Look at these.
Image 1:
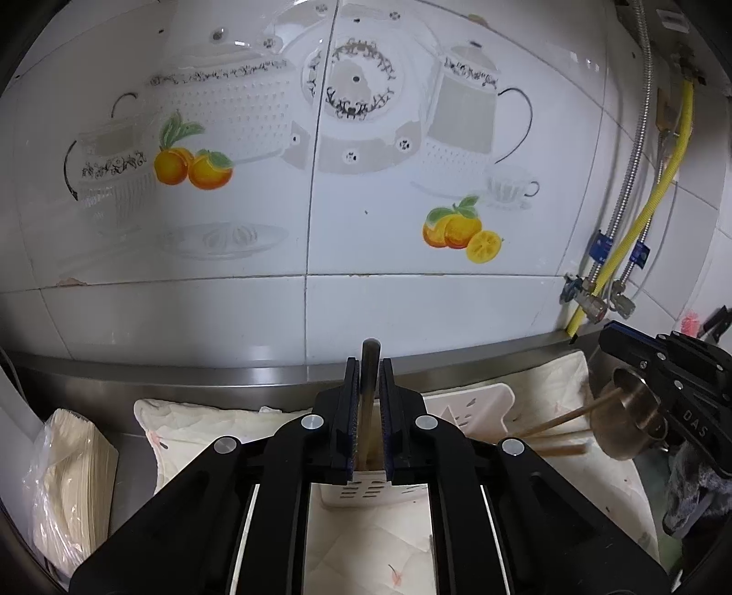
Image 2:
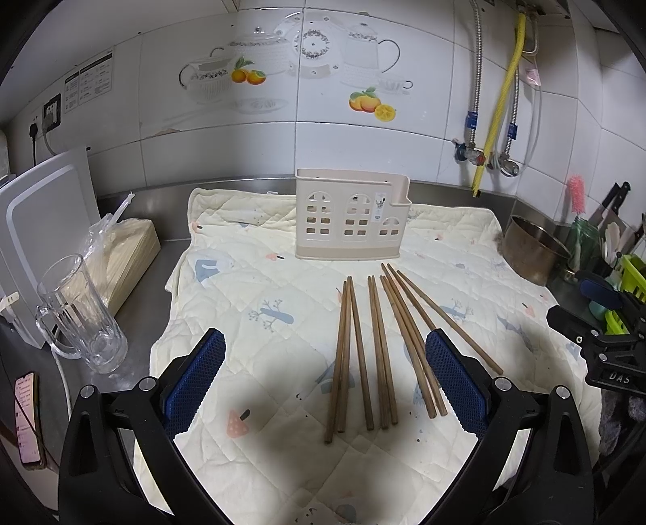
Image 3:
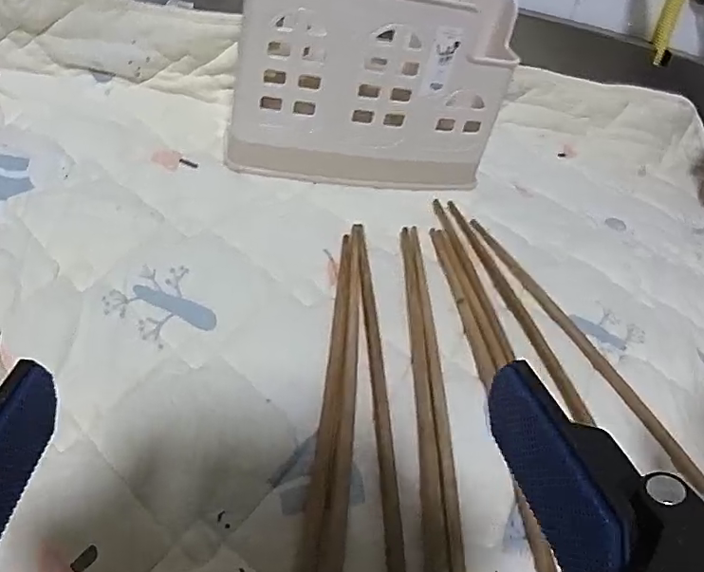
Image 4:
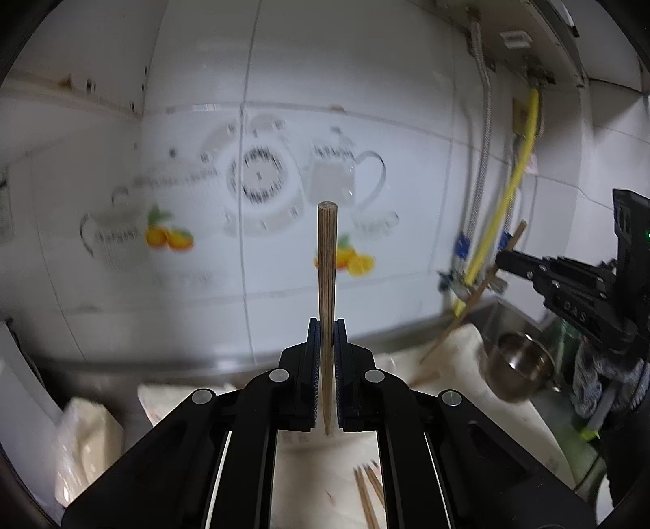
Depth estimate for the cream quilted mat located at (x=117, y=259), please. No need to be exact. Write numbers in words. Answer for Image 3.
thirty centimetres
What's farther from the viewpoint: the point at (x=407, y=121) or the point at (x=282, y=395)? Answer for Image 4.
the point at (x=407, y=121)
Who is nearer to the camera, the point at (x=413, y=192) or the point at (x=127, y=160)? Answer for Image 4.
the point at (x=127, y=160)
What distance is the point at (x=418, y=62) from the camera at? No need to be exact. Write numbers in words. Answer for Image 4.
twenty-eight centimetres
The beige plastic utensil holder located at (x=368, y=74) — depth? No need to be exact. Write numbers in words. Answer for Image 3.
thirty-five centimetres
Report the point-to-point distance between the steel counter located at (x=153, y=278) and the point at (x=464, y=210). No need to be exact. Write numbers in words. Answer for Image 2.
sixty-nine centimetres
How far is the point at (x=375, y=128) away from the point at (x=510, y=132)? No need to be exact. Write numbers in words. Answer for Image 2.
thirty-seven centimetres
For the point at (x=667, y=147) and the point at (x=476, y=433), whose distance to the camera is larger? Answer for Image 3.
the point at (x=667, y=147)
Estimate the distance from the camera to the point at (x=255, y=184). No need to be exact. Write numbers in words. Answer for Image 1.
eighteen centimetres
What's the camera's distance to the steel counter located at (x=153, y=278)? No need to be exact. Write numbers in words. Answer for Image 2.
thirty-six centimetres
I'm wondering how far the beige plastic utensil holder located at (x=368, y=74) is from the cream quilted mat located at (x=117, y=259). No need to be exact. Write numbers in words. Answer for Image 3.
nineteen centimetres
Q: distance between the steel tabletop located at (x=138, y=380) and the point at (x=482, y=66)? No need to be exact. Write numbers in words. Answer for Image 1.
forty-six centimetres
